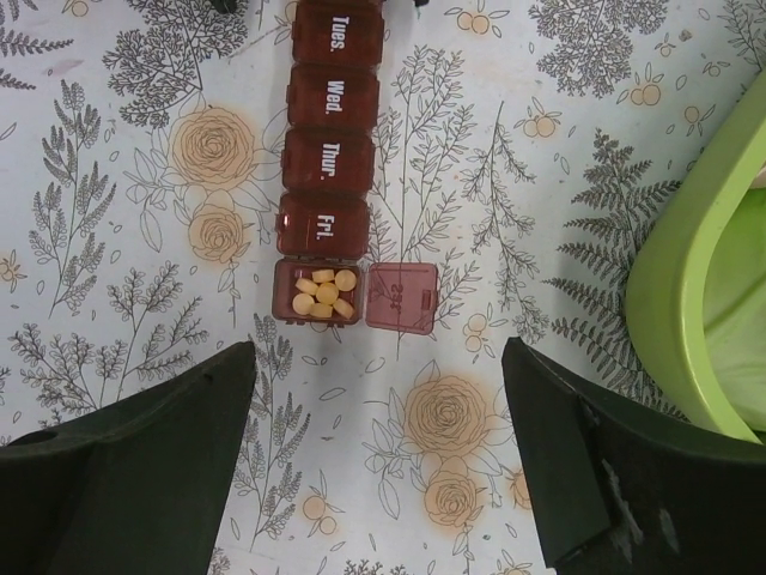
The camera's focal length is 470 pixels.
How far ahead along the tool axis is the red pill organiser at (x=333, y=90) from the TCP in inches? 4.7 inches
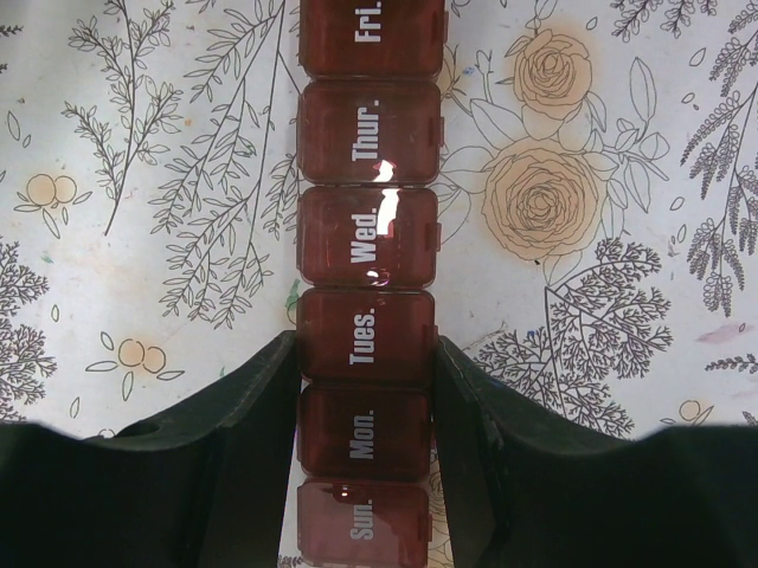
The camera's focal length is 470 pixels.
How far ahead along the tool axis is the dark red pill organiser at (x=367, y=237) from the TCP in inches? 0.5 inches
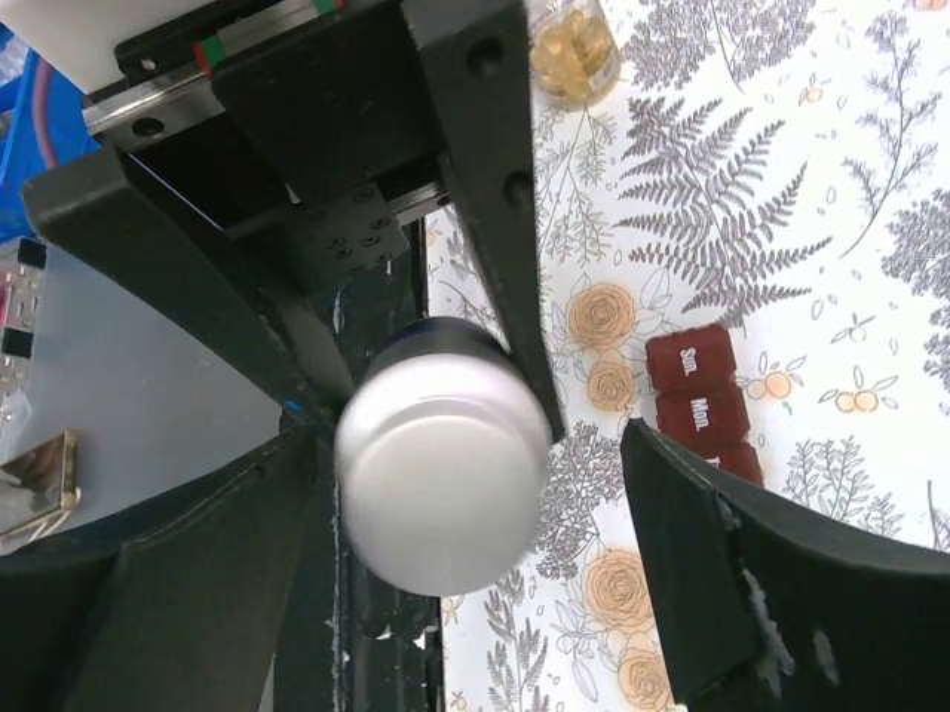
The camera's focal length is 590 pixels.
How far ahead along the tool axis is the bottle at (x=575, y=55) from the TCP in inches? 10.4 inches
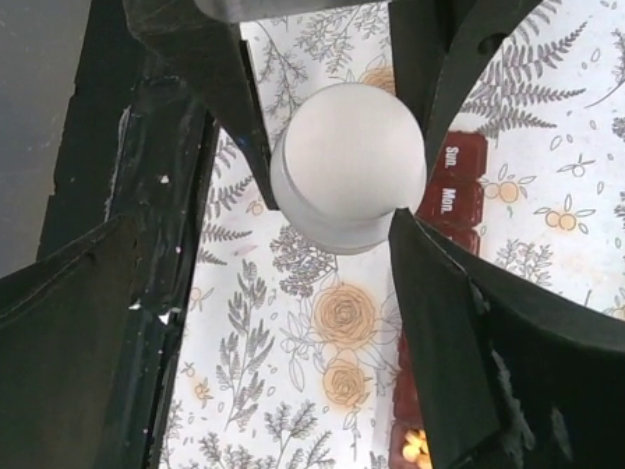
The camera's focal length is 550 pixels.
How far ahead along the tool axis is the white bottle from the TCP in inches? 0.6 inches
